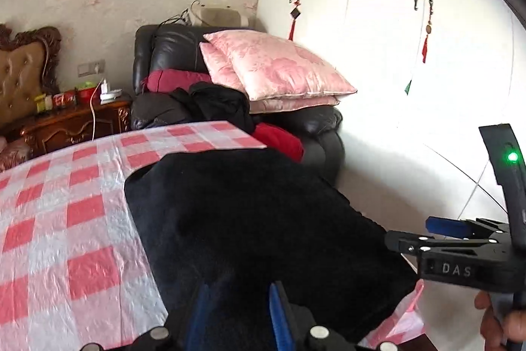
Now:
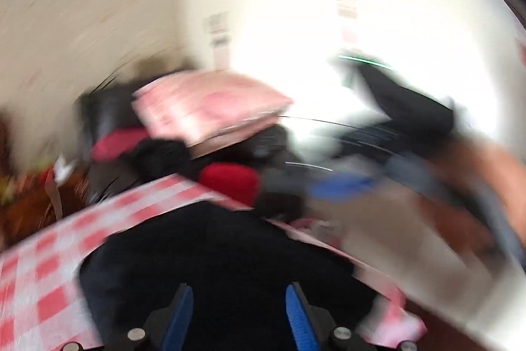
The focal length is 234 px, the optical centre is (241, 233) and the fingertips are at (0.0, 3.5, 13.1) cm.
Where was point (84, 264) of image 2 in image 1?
[131, 177]
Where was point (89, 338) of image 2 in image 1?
[129, 251]
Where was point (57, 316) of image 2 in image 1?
[91, 223]
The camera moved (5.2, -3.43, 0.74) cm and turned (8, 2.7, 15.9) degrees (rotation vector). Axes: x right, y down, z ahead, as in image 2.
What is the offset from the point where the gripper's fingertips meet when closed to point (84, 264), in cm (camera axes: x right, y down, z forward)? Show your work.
Same point in image 1: (131, 177)
Lens distortion: too large to triangulate
Depth by eye ≈ 25.6 cm
Right of the camera ≈ -20.7 cm
Down from the camera ≈ 4.1 cm
From the fingertips = (right, down, depth) − fingertips = (-20.7, 4.1, 25.6) − (0.0, 3.5, 13.1) = (-20.7, 0.6, 12.5) cm
Would the fingertips close on that exact spot? no
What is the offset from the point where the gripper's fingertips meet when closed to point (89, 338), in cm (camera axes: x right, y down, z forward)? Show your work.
Same point in image 1: (129, 251)
Lens distortion: too large to triangulate
Depth by eye ≈ 18.5 cm
Right of the camera ≈ -15.6 cm
Down from the camera ≈ 10.8 cm
From the fingertips = (right, down, depth) − fingertips = (-15.6, 10.8, 18.5) − (0.0, 3.5, 13.1) = (-15.6, 7.3, 5.4) cm
Would the fingertips close on that exact spot? no
